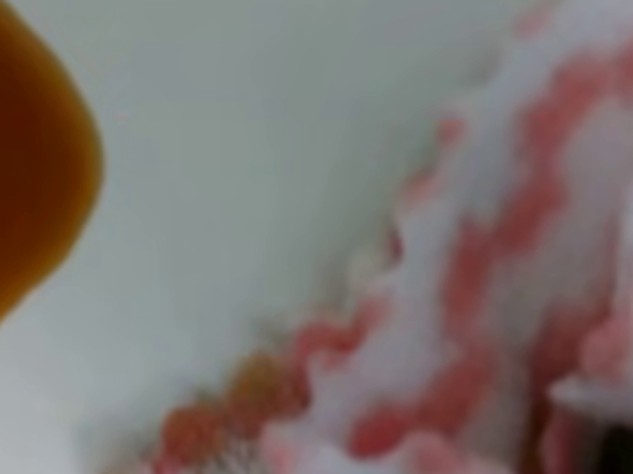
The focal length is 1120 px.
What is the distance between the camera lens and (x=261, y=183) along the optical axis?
0.122 meters

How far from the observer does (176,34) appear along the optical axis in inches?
4.71

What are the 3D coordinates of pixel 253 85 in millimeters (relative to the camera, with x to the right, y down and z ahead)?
(-7, -16, 121)

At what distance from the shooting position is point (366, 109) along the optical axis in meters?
0.123

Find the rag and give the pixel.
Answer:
(526, 321)

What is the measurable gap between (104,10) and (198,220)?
0.97 inches

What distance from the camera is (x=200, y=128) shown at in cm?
12.1

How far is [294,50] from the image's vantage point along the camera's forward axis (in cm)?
12.1

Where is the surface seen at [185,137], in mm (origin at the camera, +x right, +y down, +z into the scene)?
(-14, -11, 121)

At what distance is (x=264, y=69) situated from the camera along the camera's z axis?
0.397 ft

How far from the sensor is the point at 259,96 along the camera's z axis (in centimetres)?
12.1

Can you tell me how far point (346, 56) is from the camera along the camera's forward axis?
0.122m
